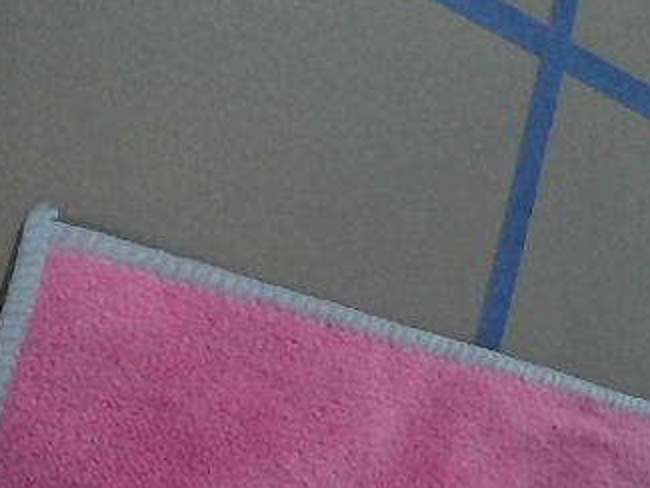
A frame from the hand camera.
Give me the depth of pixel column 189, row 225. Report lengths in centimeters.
Estimated at 23.1 centimeters.
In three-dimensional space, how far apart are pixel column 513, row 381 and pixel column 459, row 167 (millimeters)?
About 66 millimeters, straight-line.
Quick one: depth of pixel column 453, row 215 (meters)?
That's 0.276 meters.
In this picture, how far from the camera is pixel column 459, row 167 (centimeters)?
I'd estimate 27.7 centimeters.
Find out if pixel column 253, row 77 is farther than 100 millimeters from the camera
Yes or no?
Yes
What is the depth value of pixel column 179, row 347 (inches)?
Somewhere near 8.9 inches.
